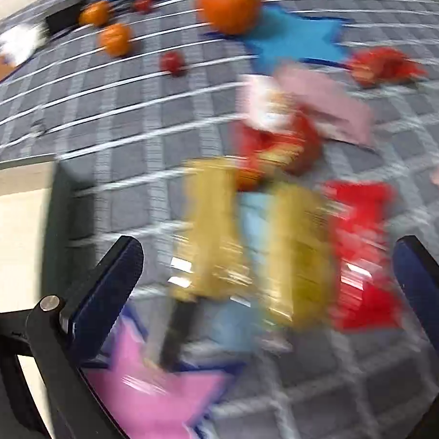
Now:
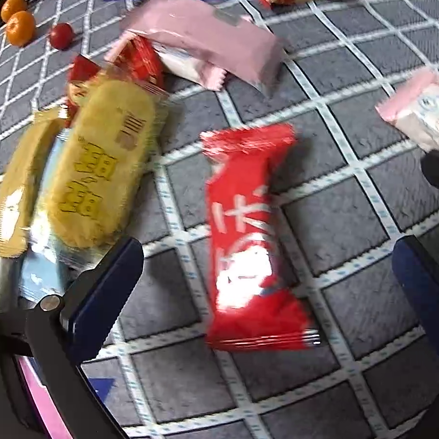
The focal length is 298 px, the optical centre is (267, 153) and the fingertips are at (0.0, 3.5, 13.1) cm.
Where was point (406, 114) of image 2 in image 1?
out of view
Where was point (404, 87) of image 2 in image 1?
out of view
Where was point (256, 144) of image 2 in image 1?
[368, 197]
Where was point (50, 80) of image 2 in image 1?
[162, 102]
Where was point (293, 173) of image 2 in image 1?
[385, 216]
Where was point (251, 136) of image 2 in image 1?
[364, 190]
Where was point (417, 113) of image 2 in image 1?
out of view
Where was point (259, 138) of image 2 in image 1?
[370, 192]
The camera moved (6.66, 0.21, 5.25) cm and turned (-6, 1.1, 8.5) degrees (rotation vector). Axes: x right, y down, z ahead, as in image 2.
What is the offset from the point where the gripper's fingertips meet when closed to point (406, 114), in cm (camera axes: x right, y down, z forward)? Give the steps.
In image 1: out of view, so can't triangulate
Depth ≈ 13.3 cm
Right of the camera ≈ 6.7 cm
Down from the camera ≈ -1.9 cm
From the fingertips = (right, down, depth) − fingertips = (6.7, -1.9, 13.3) − (0.0, 3.5, 13.1) = (6.7, -5.4, 0.2) cm
Between the fingers? no
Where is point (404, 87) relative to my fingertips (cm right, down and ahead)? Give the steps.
In image 1: out of view, so can't triangulate
Depth ≈ 14.5 cm
Right of the camera ≈ 7.4 cm
Down from the camera ≈ -3.6 cm
From the fingertips = (right, down, depth) − fingertips = (7.4, -3.6, 14.5) − (0.0, 3.5, 13.1) = (7.4, -7.1, 1.4) cm
Between the fingers? no
